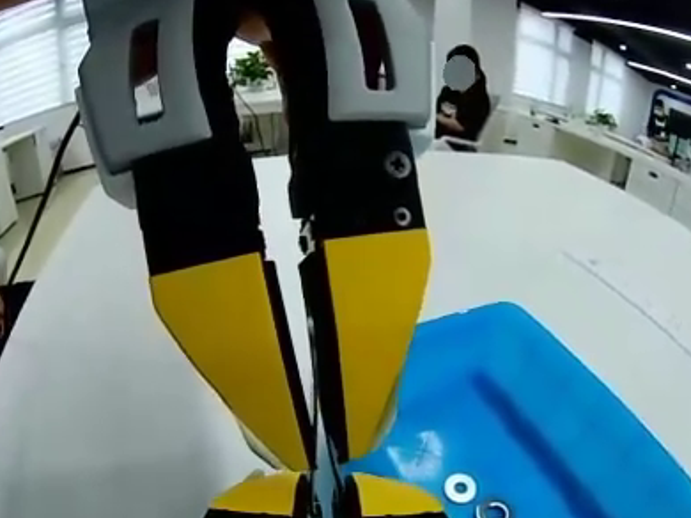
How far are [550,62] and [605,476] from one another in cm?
575.5

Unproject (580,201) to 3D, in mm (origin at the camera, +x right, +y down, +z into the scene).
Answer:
(435, -120, 595)

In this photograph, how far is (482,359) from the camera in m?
0.205

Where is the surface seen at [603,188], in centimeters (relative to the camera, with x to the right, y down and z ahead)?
(61.2, -18.7, 73.2)

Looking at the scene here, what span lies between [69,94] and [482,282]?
4677 millimetres

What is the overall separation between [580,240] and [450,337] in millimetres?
361

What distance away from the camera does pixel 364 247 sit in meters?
0.068

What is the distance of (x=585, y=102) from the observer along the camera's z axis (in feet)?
15.212

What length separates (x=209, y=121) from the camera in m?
0.063

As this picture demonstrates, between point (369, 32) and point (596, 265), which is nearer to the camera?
point (369, 32)

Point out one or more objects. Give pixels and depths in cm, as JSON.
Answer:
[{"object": "blue container", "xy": [567, 403], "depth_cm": 15.6}]

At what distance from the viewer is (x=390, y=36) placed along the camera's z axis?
0.237ft

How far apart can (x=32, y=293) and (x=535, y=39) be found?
5688 mm

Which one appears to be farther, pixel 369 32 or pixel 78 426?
pixel 78 426

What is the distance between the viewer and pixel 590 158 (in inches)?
105.09

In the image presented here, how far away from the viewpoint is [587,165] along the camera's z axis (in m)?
2.705

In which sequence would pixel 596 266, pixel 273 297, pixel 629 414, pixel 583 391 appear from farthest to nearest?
pixel 596 266 > pixel 583 391 > pixel 629 414 > pixel 273 297

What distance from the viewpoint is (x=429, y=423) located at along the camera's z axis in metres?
0.182
